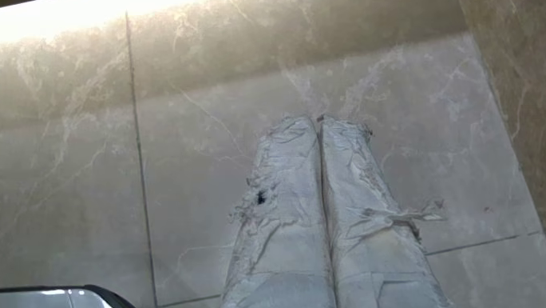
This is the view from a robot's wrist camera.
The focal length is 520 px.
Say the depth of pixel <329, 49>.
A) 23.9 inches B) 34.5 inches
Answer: B
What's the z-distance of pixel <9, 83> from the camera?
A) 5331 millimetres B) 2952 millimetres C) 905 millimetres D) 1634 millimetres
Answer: C
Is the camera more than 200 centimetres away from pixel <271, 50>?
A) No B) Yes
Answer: A
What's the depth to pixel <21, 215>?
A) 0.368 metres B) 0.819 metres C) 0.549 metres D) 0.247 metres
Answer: B
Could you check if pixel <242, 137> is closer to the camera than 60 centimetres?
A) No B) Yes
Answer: A
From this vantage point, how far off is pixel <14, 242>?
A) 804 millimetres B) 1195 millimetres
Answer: A
